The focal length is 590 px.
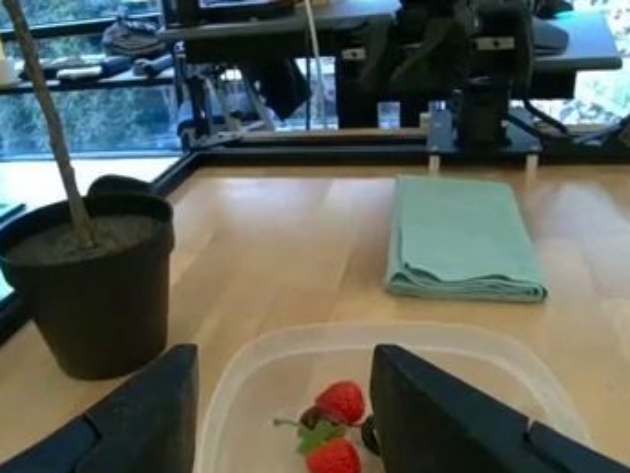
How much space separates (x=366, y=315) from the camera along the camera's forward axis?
0.441 meters

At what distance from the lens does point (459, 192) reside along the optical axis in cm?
61.4

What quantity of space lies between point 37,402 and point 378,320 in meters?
0.241

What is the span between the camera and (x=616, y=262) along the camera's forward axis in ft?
1.647

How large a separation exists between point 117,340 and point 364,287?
20.1 cm

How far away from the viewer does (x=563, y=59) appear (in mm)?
935

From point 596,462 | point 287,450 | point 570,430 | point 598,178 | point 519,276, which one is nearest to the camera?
point 596,462

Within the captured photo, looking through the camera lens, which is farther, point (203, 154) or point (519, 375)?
point (203, 154)

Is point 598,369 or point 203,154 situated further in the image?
point 203,154

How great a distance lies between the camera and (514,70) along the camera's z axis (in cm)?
55.7

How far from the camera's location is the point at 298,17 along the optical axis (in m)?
1.104

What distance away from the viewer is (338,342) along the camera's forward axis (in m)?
0.340

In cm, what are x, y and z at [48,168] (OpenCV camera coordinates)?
(-160.4, -41.0, 340.3)

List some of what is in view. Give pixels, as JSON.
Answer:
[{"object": "tupperware", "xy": [380, 455]}]

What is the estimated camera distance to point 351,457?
28.8cm

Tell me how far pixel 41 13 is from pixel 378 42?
9.517 ft

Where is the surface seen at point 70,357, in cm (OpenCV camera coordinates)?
(-16.0, 7.9, 36.5)

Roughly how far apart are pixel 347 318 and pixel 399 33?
30.1 centimetres
